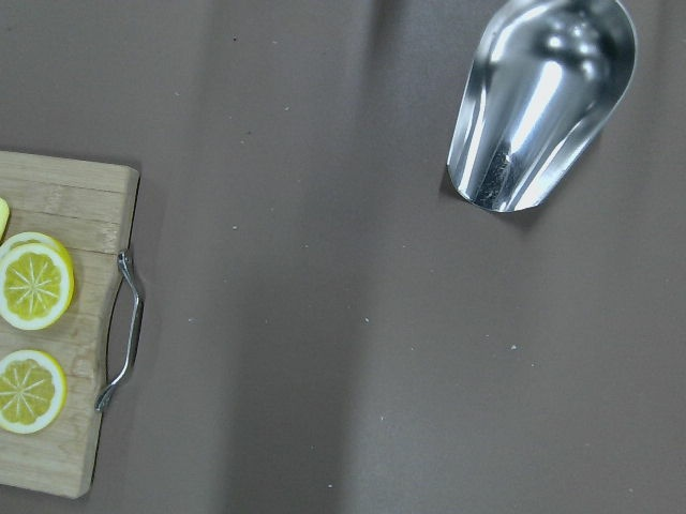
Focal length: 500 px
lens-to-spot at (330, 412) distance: 0.35 m.
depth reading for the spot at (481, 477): 0.34 m.
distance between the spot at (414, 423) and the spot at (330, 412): 0.06 m.
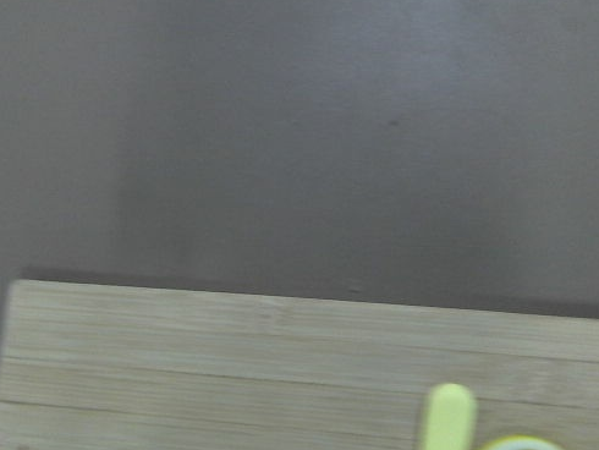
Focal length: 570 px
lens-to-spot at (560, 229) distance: 0.31 m.
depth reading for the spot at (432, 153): 0.32 m.
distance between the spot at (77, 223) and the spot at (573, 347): 0.27 m.
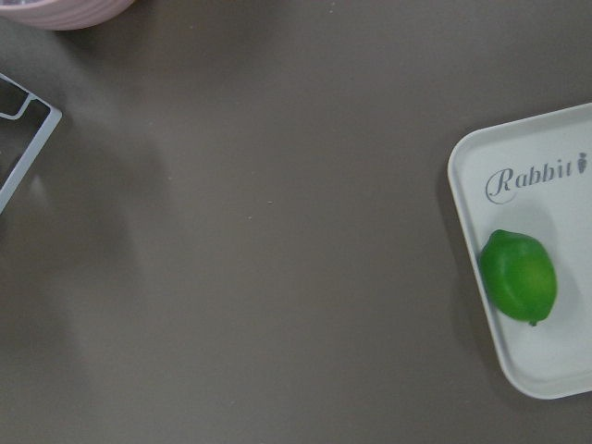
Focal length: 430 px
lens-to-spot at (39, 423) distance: 0.37 m.
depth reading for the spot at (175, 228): 0.38 m.
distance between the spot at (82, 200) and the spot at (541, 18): 0.43 m.
